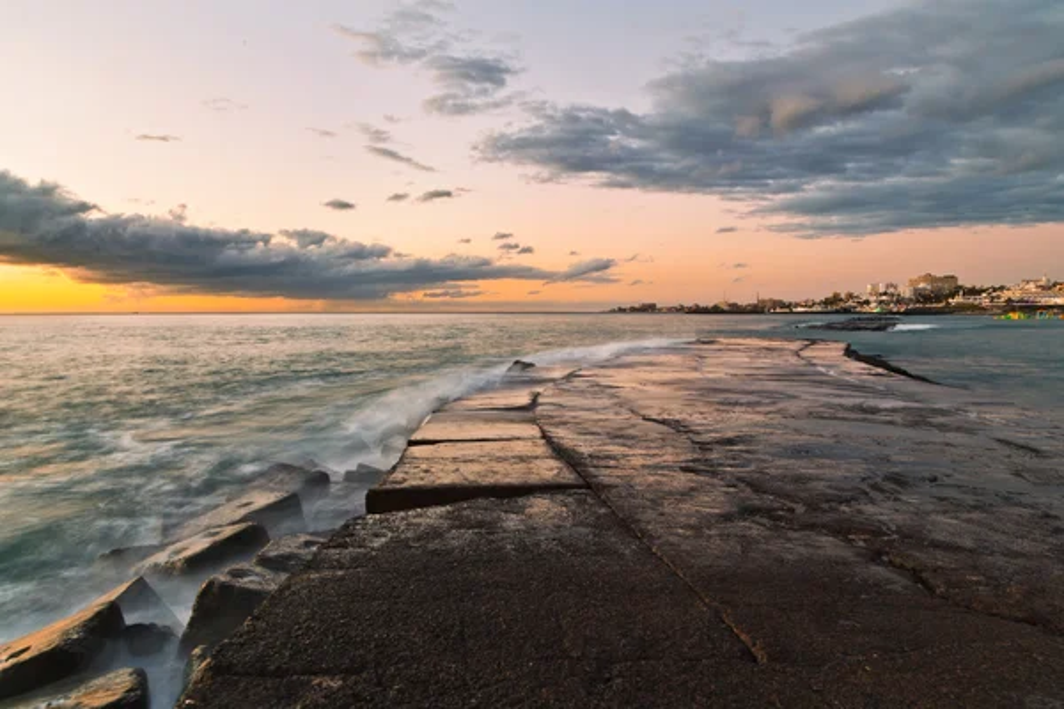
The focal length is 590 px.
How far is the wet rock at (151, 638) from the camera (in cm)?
317.2
